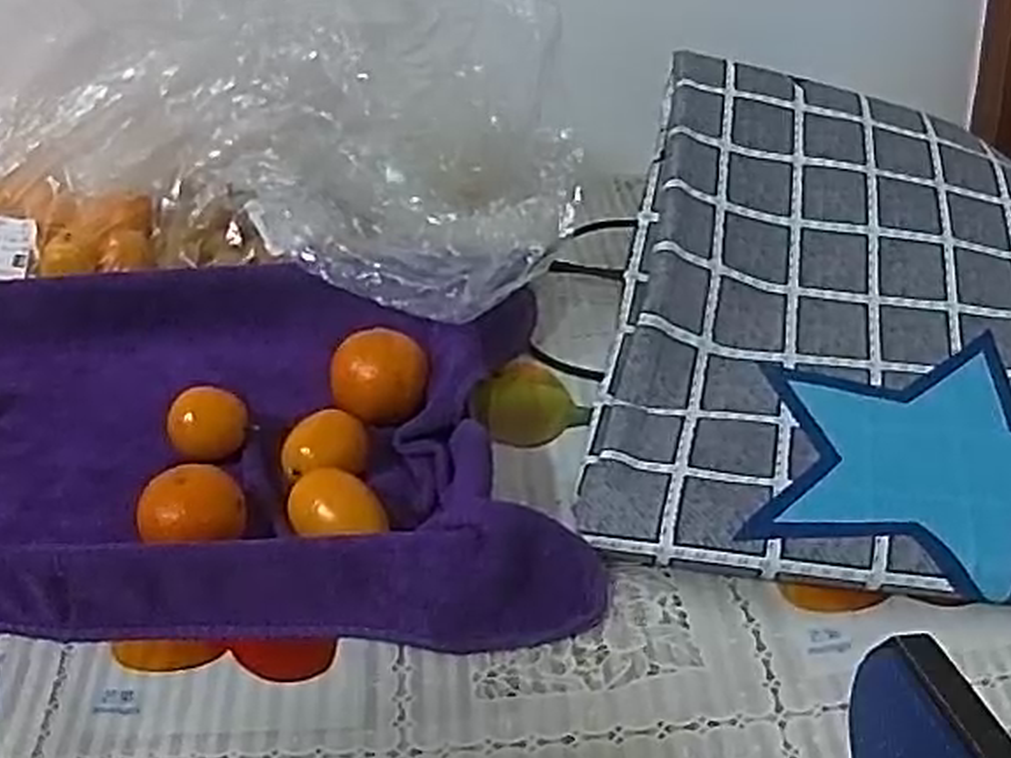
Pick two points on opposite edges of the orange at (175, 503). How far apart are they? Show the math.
Real size ≈ 4.1 cm
Edge pixels: (138, 503), (245, 503)
Size in pixels = 245 - 138 = 107 px
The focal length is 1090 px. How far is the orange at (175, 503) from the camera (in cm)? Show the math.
Distance = focal length * real size / size in pixels = 1090 * 4.1 / 107 = 41.8 cm
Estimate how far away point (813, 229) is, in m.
0.510
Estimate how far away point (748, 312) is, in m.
0.483
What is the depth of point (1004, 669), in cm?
33.1
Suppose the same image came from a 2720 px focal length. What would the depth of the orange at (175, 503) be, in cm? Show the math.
Distance = focal length * real size / size in pixels = 2720 * 4.1 / 107 = 104.2 cm
